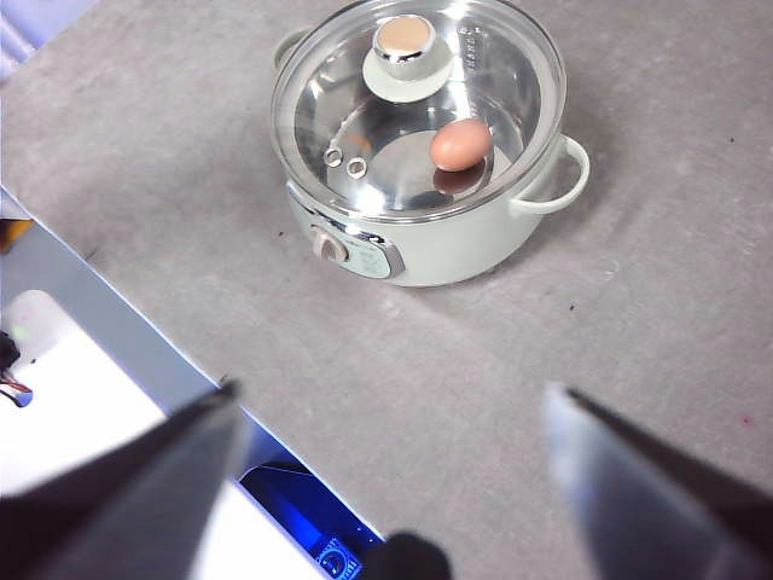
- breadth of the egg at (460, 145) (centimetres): 5.3
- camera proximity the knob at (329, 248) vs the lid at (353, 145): knob
